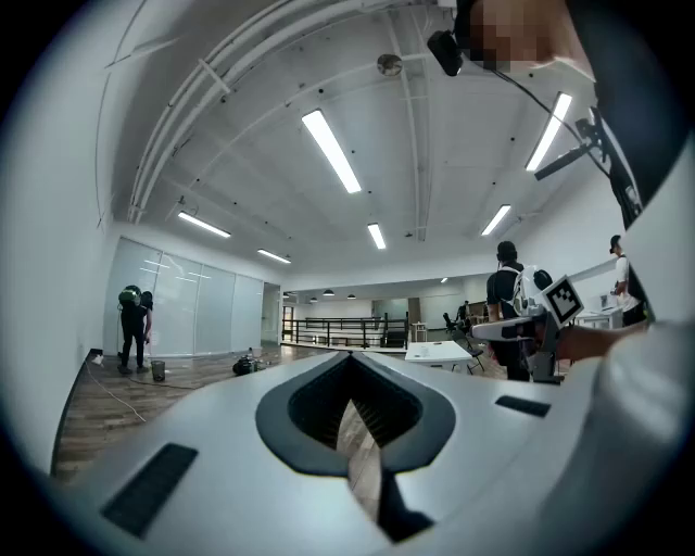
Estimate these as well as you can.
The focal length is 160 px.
What distance is point (368, 310) from the camera at?
(A) 40.3 ft
(B) 20.0 ft
(C) 28.4 ft
Answer: (B) 20.0 ft
What distance is point (460, 250) from the camera at?
(A) 14.8 ft
(B) 8.4 ft
Answer: (A) 14.8 ft
What distance is point (449, 301) from the camera at?
(A) 31.3 ft
(B) 8.7 ft
(C) 20.4 ft
(D) 13.4 ft
Answer: (C) 20.4 ft
What distance is point (425, 129) from the camera at?
(A) 2.7 ft
(B) 12.4 ft
(C) 5.8 ft
Answer: (C) 5.8 ft
